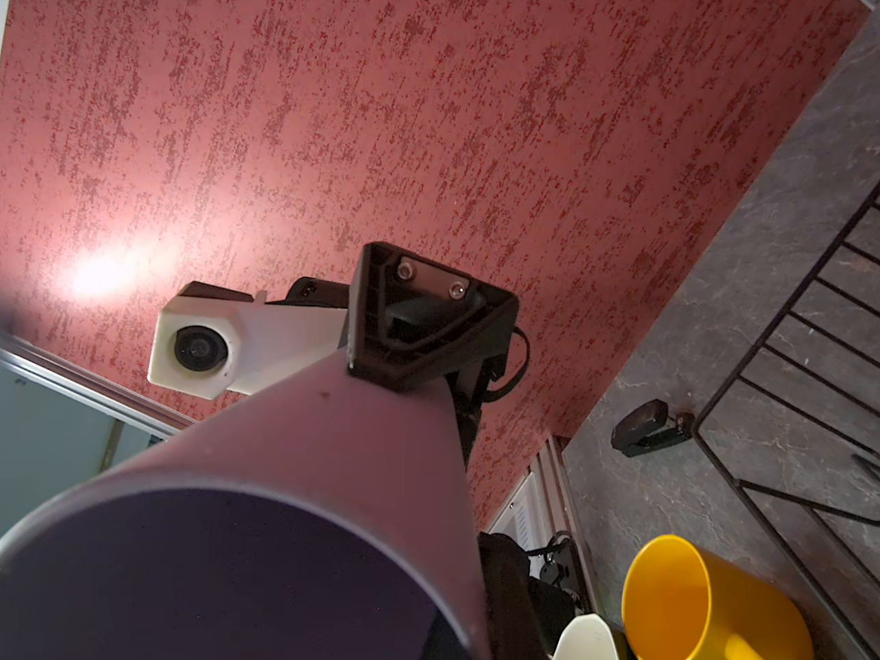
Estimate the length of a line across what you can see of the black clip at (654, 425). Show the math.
Physical size ~ 9.6 cm
Opposite edges: (610, 440), (690, 413)
Size in the image = sqrt((690 - 610)**2 + (440 - 413)**2) = 84 px
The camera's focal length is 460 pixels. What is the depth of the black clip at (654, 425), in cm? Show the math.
Distance = focal length * physical size / size in the image = 460 * 9.6 / 84 = 52.6 cm
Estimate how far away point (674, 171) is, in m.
0.666
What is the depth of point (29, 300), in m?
0.721
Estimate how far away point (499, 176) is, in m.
0.665
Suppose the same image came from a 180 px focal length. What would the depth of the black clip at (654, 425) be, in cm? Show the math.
Distance = focal length * physical size / size in the image = 180 * 9.6 / 84 = 20.6 cm
